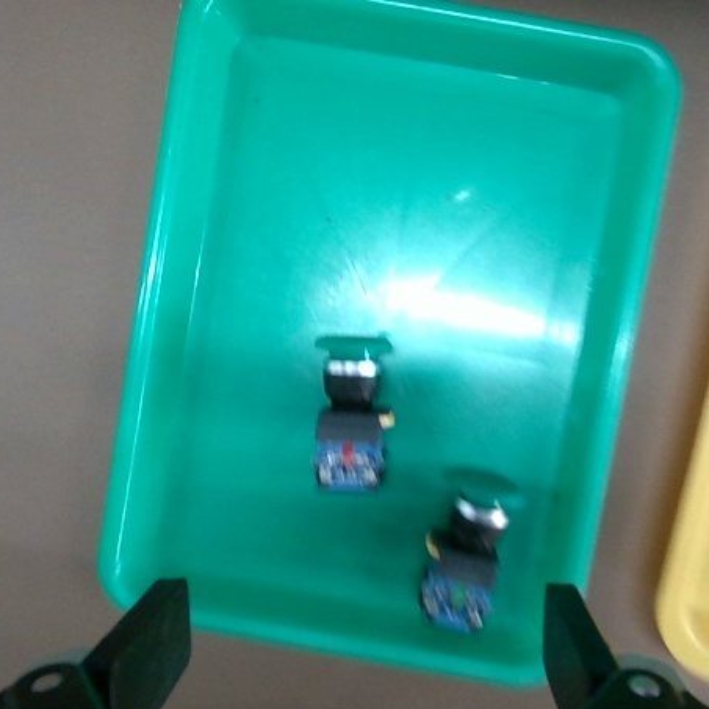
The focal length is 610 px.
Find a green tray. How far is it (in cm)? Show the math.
Pixel: (428, 176)
Edges: (141, 285), (627, 368)
Size in pixels = sqrt((627 - 141)^2 + (368 - 285)^2) = 493 px
True size ≈ 24.9 cm
Distance = focal length * true size / size in pixels = 610 * 24.9 / 493 = 30.8 cm
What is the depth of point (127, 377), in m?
0.309
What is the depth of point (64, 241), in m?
0.329
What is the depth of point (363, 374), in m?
0.300
